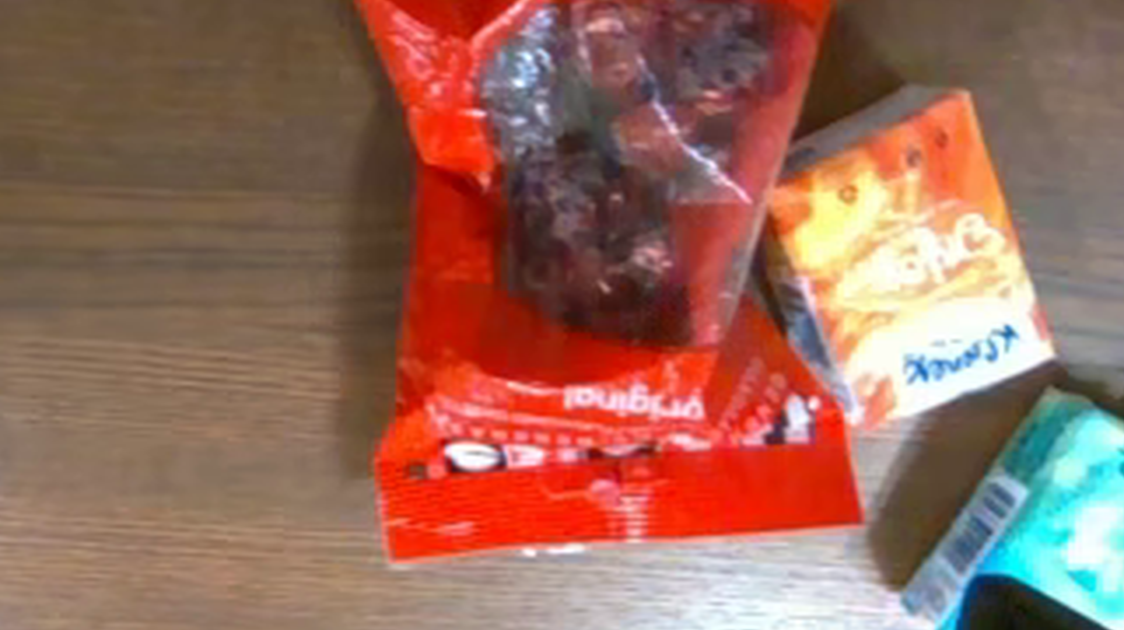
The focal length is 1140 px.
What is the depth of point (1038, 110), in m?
0.296
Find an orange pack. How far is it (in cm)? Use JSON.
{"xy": [912, 316], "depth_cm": 27.7}
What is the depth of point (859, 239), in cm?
27.1
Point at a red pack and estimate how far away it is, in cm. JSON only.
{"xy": [593, 36], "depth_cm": 24.0}
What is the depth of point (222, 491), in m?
0.299
